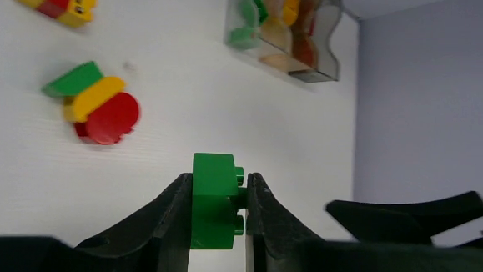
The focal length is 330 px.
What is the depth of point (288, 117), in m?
0.595
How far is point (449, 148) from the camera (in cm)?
70.8
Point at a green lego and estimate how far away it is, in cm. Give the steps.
Pixel: (215, 203)
Edges: (217, 248), (219, 153)
Span in the image = sqrt((219 - 217)**2 + (248 - 153)**2) = 95 px
Real span ~ 4.1 cm
Distance from the camera = focal length * real span / span in the image = 330 * 4.1 / 95 = 14.2 cm
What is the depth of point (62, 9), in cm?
29.1
